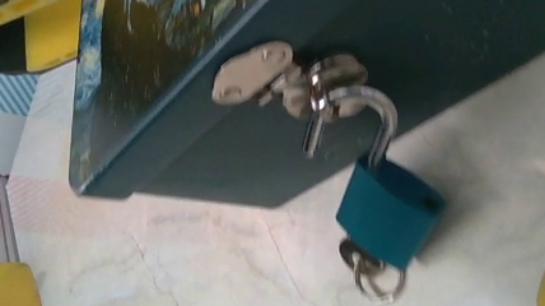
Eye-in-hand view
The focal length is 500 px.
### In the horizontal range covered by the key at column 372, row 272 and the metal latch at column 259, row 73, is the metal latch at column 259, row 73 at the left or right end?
left

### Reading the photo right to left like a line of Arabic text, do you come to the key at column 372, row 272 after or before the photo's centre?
before

